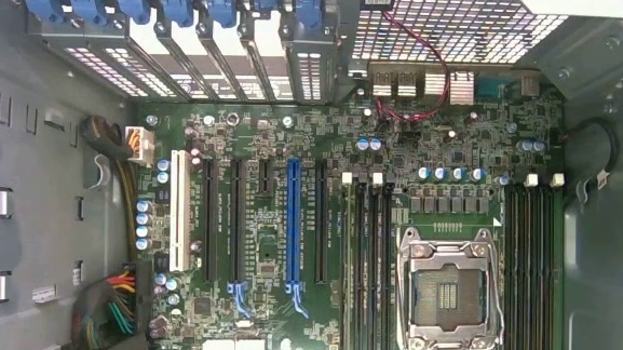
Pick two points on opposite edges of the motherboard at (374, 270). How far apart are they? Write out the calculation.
Physical size ≈ 30.6 cm
Endpoints: (155, 276), (560, 266)
Size in pixels = √((560 - 155)² + (276 - 266)²) = 405 px
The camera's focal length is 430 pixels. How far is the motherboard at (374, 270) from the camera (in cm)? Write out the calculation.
Distance = focal length · physical size / size in pixels = 430 · 30.6 / 405 = 32.5 cm
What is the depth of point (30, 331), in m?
0.21
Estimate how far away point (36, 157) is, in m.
0.22
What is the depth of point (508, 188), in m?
0.33
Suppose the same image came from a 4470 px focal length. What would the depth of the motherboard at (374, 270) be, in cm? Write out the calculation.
Distance = focal length · physical size / size in pixels = 4470 · 30.6 / 405 = 337.7 cm
